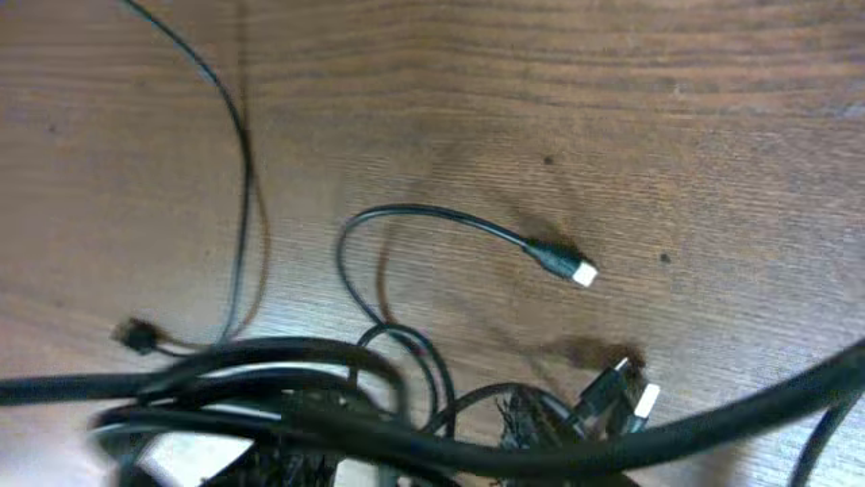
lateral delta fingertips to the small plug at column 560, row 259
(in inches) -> For the small plug at column 560, row 259: 1.9 inches to the right.
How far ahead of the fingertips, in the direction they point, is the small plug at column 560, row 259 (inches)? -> Close to 2.9 inches.
